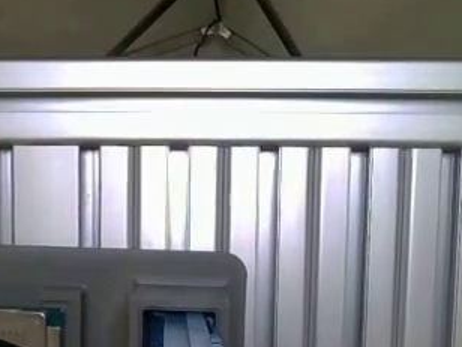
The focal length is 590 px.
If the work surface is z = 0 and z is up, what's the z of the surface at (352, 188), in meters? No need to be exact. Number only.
0.00
